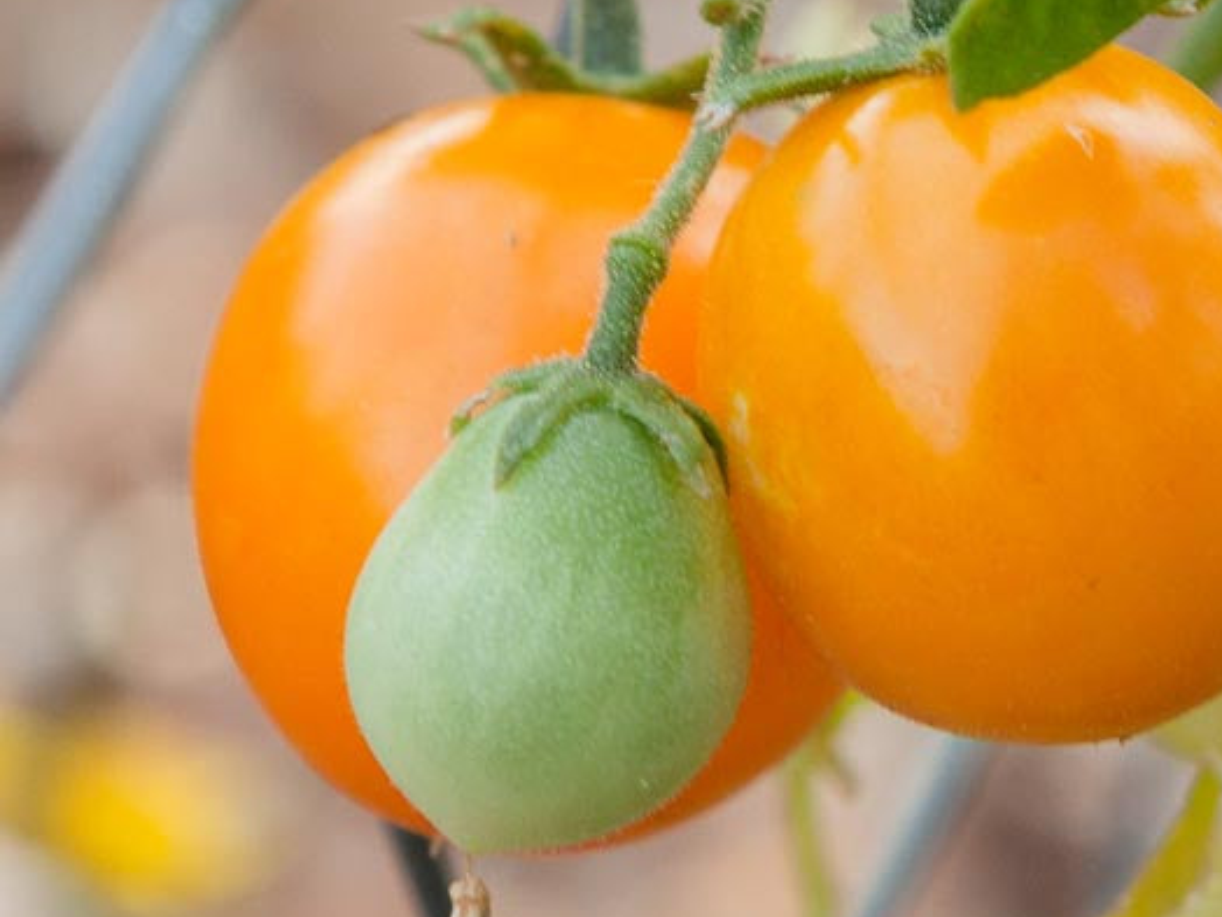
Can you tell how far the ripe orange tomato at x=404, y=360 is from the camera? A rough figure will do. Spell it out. one hundred eighty-six millimetres
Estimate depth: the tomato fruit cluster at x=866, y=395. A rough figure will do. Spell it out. one hundred seventy millimetres
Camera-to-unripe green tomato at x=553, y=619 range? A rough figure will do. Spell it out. one hundred sixty-six millimetres
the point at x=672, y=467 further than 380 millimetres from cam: no
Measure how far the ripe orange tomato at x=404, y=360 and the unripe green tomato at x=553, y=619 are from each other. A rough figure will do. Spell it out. twenty-five millimetres
